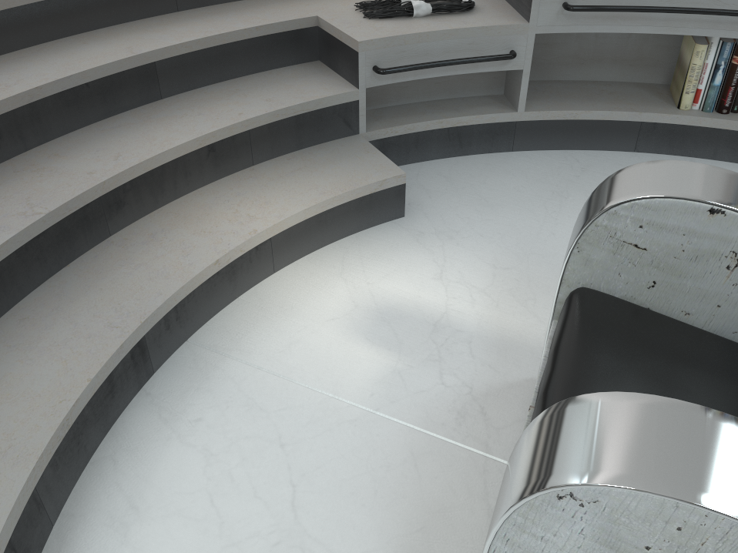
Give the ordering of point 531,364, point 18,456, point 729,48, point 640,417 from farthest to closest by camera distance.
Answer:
point 729,48 → point 531,364 → point 18,456 → point 640,417

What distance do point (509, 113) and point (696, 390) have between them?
5.67 ft

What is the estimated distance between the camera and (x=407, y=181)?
8.56 ft

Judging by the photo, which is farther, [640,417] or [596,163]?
[596,163]

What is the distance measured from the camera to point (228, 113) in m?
2.28

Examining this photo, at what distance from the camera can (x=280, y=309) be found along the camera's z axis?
200 centimetres

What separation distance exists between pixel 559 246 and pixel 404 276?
1.78 feet

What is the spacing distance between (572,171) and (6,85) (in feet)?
6.55

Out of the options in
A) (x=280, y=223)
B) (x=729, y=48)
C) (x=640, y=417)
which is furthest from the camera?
(x=729, y=48)

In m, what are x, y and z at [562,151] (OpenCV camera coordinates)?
(0.80, -0.52, 2.81)

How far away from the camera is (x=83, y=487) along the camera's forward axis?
1.51 m

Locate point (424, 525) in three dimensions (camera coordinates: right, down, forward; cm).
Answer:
(11, 52, 144)

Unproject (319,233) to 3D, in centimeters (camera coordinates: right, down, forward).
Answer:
(-16, -14, 221)

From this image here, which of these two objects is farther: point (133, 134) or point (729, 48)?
point (729, 48)

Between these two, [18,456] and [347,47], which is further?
[347,47]

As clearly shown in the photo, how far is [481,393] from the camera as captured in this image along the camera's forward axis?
174cm

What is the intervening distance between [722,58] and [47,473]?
8.56 feet

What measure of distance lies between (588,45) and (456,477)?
6.87 feet

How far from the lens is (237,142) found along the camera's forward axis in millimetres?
2256

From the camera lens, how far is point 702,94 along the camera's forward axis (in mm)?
2679

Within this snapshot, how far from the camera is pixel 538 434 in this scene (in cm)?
90

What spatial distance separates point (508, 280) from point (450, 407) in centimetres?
56

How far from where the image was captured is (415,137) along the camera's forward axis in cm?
266
